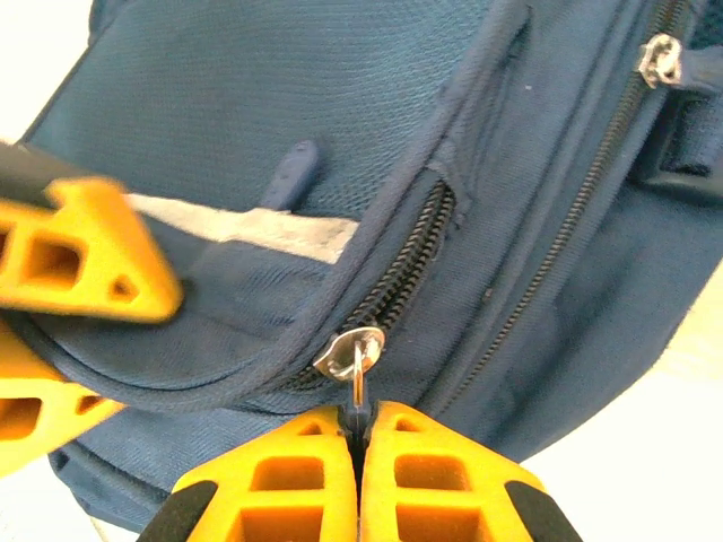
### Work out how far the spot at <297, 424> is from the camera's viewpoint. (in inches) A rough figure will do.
3 in

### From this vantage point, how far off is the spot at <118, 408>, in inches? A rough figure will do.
4 in

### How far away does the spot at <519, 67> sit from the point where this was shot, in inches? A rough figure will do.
4 in

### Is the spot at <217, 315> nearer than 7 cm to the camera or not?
no

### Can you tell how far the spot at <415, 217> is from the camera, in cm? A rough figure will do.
8 cm

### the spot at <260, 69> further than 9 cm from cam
yes

